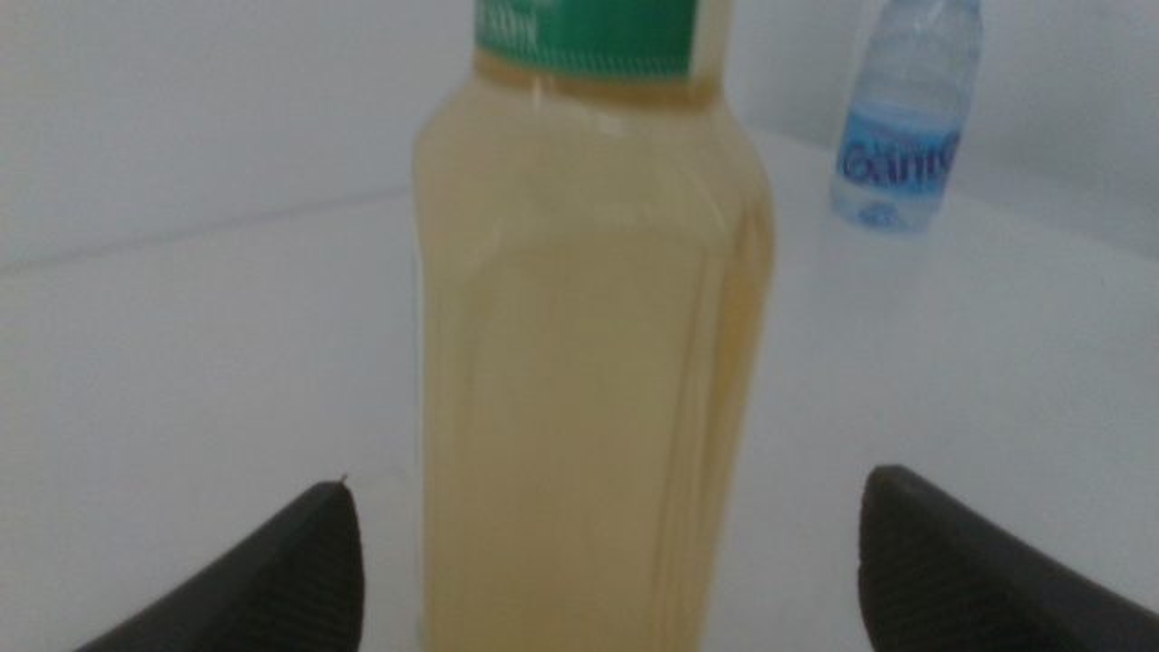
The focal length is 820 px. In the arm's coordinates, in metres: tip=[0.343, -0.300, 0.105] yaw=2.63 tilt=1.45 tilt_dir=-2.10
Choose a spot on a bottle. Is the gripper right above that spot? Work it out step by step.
Bottle: at (915, 80)
Spot straight below the gripper: below the image
Error right in the image ≈ 0.180 m
Error up in the image ≈ 0.360 m
Image right, in the arm's axes = (cos(yaw), sin(yaw)) = (cos(2.63), sin(2.63)) = (-0.872, 0.490)
Image up, in the arm's axes = (-sin(yaw), cos(yaw)) = (-0.490, -0.872)
Move = error right * image right + error up * image up = 0.180 * (-0.872, 0.490) + 0.360 * (-0.490, -0.872) = (-0.333, -0.226) m
Goal = tip + move = (0.343, -0.300) + (-0.333, -0.226) = (0.010, -0.526) m
Length of the move = sqrt((-0.333)^2 + (-0.226)^2) = 0.402 m
Lined up (within 0.02 m)? 0.402 >= 0.02, so no
